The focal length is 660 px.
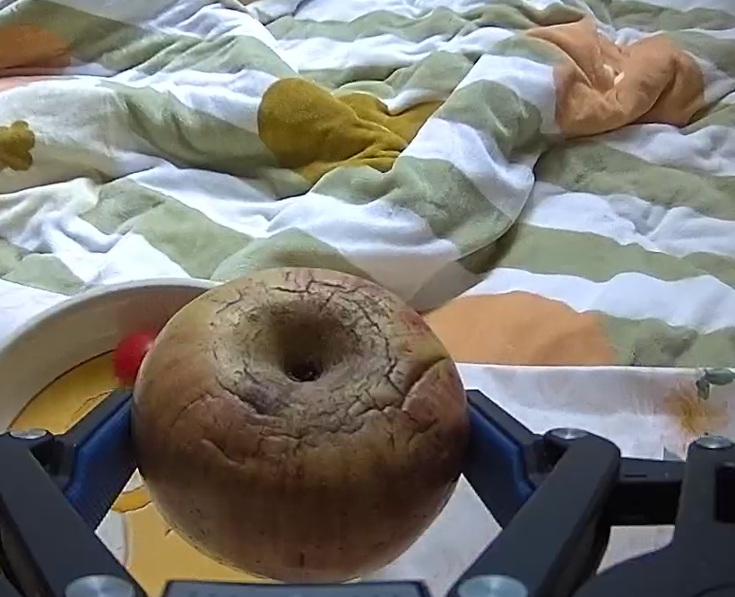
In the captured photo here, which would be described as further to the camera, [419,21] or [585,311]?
[419,21]

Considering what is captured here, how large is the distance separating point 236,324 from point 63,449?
3.8 centimetres

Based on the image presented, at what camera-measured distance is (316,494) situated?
102 millimetres

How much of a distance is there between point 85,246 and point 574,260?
46.1 cm

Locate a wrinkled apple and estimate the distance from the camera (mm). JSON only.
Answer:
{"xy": [298, 424], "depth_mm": 105}

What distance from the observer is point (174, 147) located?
67.8 centimetres

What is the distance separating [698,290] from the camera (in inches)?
19.90

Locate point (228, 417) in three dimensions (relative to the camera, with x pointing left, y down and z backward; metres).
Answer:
(0.022, 0.019, -0.105)

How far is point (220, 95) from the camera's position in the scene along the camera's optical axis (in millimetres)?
676

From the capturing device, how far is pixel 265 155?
0.66 m

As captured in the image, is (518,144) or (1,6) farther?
(1,6)

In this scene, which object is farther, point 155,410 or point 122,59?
point 122,59

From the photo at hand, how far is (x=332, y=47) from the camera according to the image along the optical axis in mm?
811

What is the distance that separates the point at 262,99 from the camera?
0.66m

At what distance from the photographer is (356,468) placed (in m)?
0.10

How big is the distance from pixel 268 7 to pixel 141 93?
11.04 inches

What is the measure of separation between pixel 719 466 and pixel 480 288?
472mm

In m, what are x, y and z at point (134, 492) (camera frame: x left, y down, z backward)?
(0.098, 0.085, -0.267)
